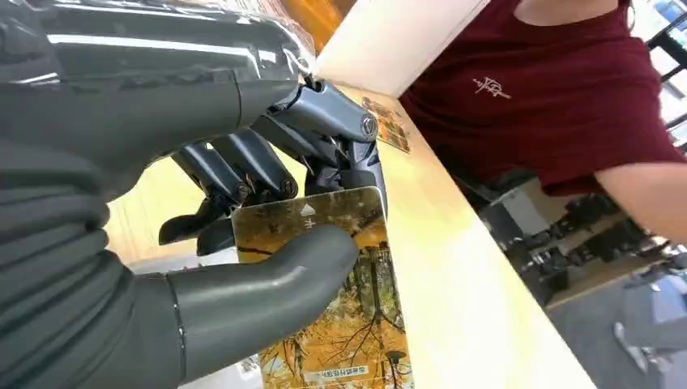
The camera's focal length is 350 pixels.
| the spot at pixel (642,82) z-depth | 421 millimetres |
| the spot at pixel (607,55) z-depth | 432 millimetres |
| the spot at pixel (583,68) z-depth | 445 millimetres |
